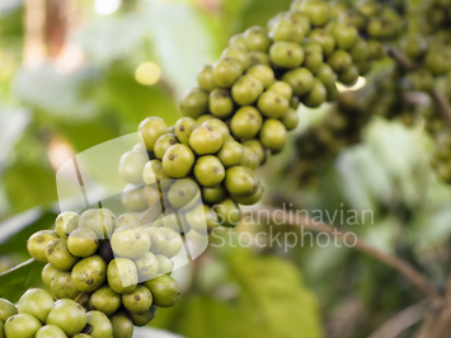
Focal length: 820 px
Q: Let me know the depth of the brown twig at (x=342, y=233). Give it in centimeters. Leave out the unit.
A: 39.8
